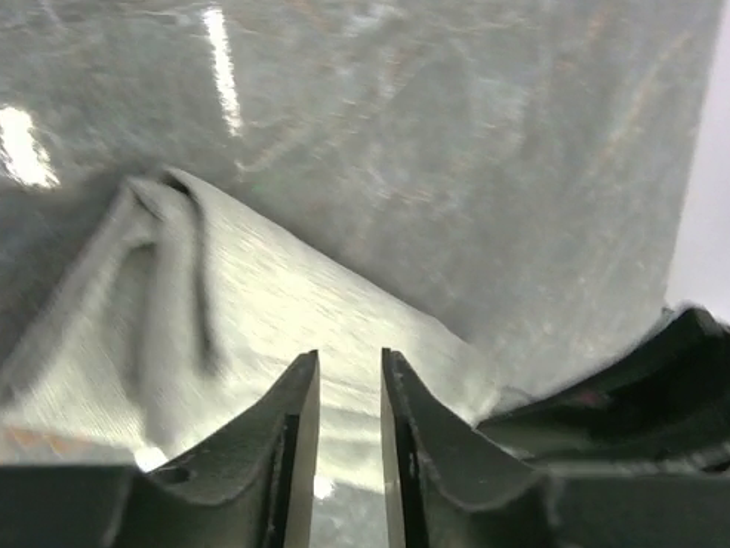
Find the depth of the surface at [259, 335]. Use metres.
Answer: 0.21 metres
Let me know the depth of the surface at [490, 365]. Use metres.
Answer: 0.38 metres
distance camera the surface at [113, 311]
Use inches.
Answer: 7 inches
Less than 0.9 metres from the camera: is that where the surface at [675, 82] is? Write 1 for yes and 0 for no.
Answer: 1
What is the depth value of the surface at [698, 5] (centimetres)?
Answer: 49 centimetres
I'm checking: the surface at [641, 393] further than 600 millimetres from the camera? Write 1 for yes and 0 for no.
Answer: 0
